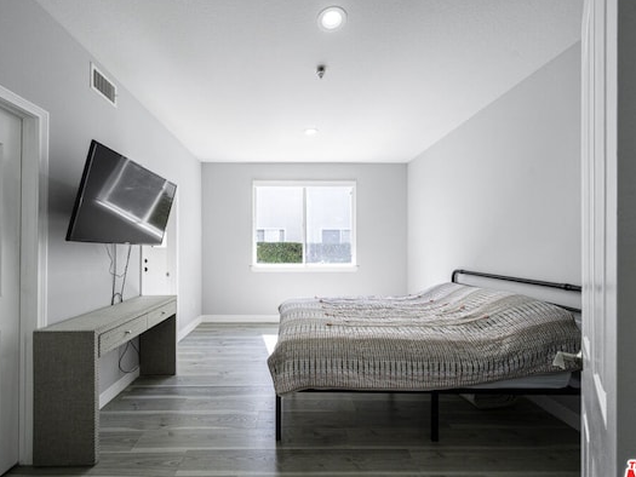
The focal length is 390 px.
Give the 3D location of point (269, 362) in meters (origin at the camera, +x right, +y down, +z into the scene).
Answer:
(-0.30, 0.75, 2.31)

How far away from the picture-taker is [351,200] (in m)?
6.20

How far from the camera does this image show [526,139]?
123 inches

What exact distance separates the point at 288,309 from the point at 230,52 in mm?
2054

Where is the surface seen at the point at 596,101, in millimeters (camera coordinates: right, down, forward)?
(593, -294, 867)

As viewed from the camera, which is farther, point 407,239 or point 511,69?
point 407,239

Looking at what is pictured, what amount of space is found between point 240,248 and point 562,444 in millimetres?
4607

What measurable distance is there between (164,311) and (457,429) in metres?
2.40

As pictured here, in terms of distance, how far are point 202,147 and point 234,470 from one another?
13.1 feet

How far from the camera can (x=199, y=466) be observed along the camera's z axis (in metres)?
2.06

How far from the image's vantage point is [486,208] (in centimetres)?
372

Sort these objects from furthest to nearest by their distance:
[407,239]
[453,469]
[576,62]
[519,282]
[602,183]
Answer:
[407,239] → [519,282] → [576,62] → [453,469] → [602,183]

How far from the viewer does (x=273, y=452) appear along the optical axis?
2226 millimetres

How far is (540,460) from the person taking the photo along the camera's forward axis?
7.33ft

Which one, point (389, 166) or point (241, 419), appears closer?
point (241, 419)

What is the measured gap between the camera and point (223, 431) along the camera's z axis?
245 cm

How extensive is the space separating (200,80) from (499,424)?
3.30 meters

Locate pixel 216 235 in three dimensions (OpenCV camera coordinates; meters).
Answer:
(-1.60, -0.05, 5.95)

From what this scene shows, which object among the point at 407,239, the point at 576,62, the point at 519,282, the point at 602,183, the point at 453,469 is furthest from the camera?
the point at 407,239

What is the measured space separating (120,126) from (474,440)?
3.42 meters

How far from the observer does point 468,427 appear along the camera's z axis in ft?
8.50

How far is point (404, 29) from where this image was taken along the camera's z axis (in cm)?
238

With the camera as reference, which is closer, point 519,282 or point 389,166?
point 519,282
